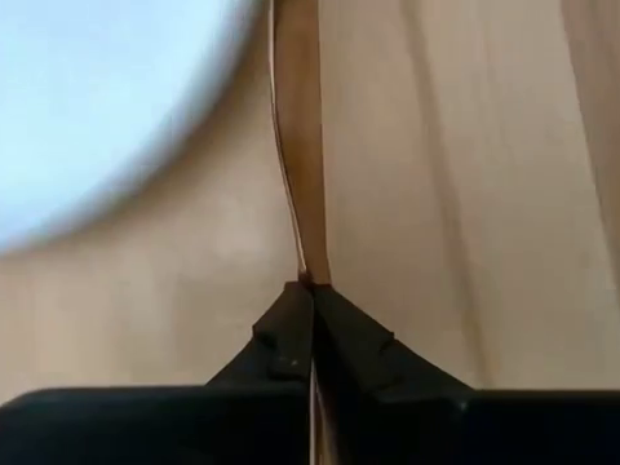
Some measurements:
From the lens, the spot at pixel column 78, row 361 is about 5.3 inches away.
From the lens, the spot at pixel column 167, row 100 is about 4.5 inches away.
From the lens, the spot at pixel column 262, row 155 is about 5.3 inches away.
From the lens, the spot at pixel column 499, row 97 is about 5.3 inches away.
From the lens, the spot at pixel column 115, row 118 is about 4.9 inches away.
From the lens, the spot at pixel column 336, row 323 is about 3.3 inches away.
